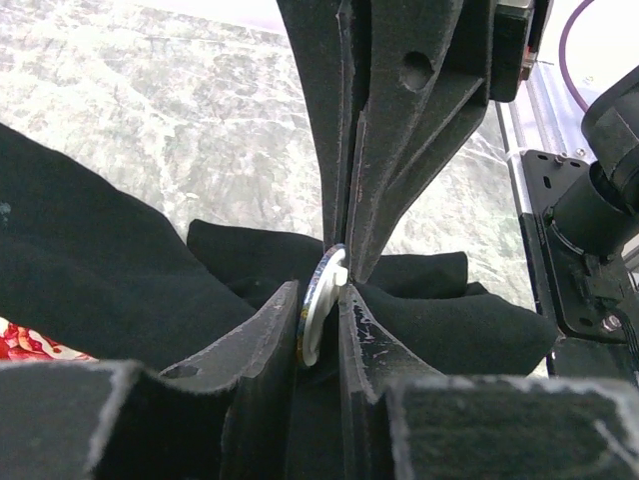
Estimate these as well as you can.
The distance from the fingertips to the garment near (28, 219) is 0.263 m.
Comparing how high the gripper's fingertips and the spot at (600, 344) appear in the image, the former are higher.
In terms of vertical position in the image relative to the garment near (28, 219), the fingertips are further down.
